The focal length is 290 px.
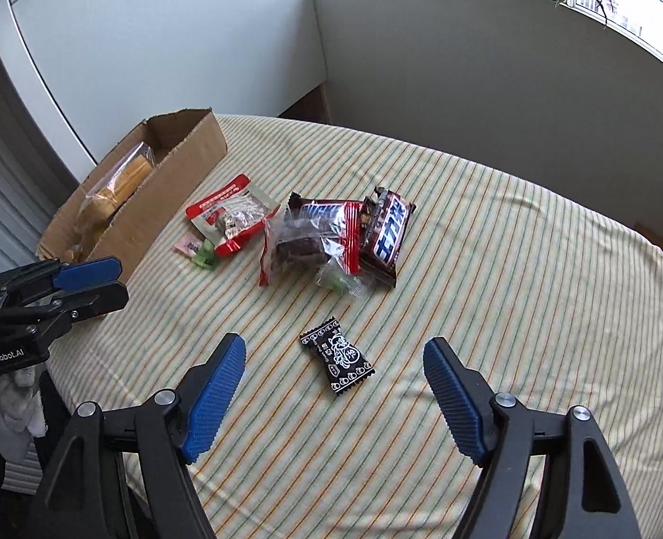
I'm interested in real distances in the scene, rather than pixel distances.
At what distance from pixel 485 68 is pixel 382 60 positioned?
0.252 meters

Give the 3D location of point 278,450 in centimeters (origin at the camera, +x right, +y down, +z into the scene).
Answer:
(-3.4, 11.5, 15.8)

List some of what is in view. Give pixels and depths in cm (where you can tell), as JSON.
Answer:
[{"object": "small black candy", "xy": [336, 362], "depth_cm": 17.7}, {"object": "table cloth", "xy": [520, 272], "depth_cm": 19.6}, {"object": "cardboard box", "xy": [174, 186], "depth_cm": 26.9}, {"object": "red-and-clear packet", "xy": [231, 215]}]

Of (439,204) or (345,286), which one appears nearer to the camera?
(345,286)

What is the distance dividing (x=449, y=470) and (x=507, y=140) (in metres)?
0.700

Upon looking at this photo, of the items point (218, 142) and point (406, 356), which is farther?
point (218, 142)

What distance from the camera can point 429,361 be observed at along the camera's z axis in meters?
0.105

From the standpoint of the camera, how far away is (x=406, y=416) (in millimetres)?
160

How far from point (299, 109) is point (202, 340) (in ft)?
2.468

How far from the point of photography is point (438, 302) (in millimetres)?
196

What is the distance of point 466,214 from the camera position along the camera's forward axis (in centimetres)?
23.1

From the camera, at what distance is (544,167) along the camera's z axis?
546 millimetres

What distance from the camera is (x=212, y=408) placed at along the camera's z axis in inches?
3.10

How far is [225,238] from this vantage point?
0.240m

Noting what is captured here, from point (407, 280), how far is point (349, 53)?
0.673m

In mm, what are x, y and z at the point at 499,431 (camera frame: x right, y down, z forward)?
(44, 43, 59)

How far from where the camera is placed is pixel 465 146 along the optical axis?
0.646 meters

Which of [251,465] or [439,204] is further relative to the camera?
[439,204]
